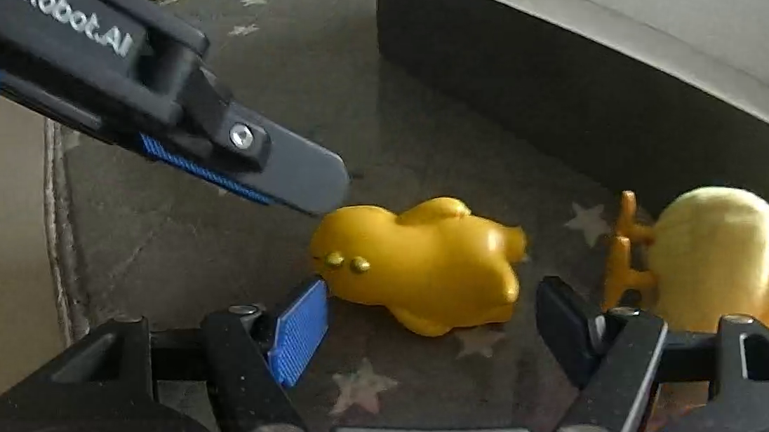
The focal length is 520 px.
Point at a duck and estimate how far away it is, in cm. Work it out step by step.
Location: (426, 271)
Endpoints: (393, 316), (448, 197)
Span in the image = √((448 − 393)² + (316 − 197)²) = 131 px
True span ≈ 4.3 cm
Depth = focal length × true span / span in the image = 520 × 4.3 / 131 = 17.1 cm
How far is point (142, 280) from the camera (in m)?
0.190
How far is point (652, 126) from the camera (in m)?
0.201
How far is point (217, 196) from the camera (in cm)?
23.1
